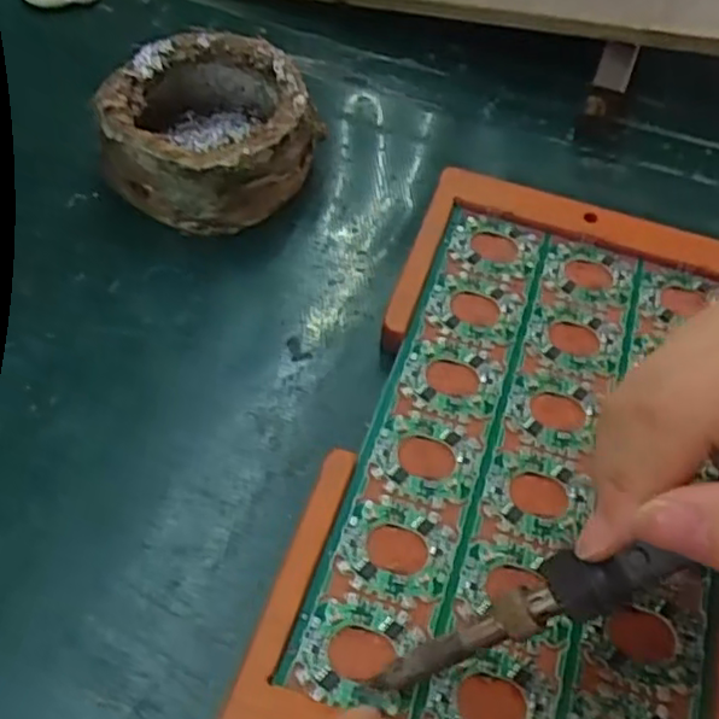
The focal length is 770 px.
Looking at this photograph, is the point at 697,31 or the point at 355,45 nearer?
the point at 697,31

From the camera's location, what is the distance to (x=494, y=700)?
0.222m

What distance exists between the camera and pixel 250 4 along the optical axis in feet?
1.323

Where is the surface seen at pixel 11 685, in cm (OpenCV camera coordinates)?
(-10.2, 9.6, 22.5)

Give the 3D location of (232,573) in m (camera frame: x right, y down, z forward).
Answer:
(-0.041, 0.069, 0.248)

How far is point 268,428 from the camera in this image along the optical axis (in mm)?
277

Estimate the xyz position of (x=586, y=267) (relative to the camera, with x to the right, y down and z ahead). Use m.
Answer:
(0.093, -0.038, 0.314)

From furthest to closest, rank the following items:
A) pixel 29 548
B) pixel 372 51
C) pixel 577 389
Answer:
pixel 372 51, pixel 577 389, pixel 29 548

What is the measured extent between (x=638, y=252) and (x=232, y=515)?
195 millimetres

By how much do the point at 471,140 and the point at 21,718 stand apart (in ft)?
0.976

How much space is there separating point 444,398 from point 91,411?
0.127 meters

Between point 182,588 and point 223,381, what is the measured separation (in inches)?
3.04

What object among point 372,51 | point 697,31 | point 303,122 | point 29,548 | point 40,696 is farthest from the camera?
point 372,51

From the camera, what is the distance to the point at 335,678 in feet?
0.726

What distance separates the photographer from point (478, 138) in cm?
37.2

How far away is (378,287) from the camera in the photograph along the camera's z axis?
316 mm

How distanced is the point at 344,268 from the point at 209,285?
5.6cm

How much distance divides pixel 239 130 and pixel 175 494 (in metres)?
0.171

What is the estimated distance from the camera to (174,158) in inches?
11.54

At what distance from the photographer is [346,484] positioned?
25.4 centimetres

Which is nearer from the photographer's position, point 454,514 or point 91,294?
point 454,514

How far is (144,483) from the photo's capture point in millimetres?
261

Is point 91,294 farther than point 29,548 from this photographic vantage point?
Yes
